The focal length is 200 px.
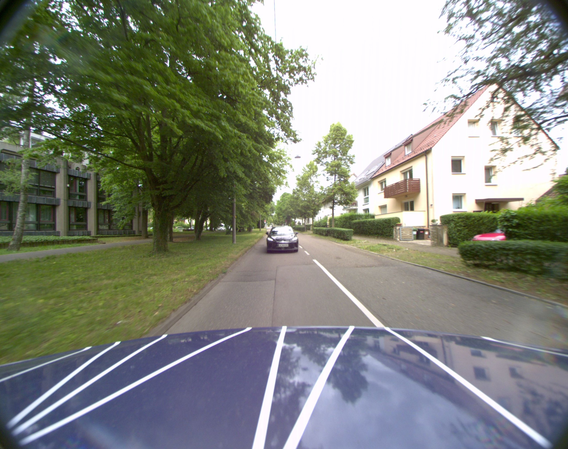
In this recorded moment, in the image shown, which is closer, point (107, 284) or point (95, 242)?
point (107, 284)

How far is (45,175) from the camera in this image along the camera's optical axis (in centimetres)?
1853

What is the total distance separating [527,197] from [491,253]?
56.4ft

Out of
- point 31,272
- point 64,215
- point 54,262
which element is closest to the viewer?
point 31,272

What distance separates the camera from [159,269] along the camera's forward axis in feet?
25.0

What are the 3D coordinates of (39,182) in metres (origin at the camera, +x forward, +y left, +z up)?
(18.19, 22.37, 4.04)

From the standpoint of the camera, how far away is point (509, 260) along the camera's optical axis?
5.17 metres

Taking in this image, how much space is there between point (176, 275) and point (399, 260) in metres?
8.74

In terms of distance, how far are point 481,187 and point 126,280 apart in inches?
891

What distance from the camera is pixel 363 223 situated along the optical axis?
20.5 m

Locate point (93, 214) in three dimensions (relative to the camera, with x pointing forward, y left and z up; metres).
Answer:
(21.90, 21.09, 1.30)

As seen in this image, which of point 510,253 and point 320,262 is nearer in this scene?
point 510,253

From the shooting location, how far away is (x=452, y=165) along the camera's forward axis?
50.5 feet

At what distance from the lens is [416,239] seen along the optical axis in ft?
50.5

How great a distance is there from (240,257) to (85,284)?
5.32m

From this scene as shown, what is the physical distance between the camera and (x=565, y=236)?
6571 mm

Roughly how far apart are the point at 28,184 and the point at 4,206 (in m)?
7.42

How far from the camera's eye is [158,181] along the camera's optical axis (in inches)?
383

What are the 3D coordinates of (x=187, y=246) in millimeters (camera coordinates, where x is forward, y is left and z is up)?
(15776, 7697, -1599)

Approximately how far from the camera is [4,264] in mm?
8602

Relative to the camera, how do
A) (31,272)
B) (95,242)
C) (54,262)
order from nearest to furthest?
(31,272), (54,262), (95,242)

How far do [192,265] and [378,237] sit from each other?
15803 mm

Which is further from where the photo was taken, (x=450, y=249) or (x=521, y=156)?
(x=521, y=156)
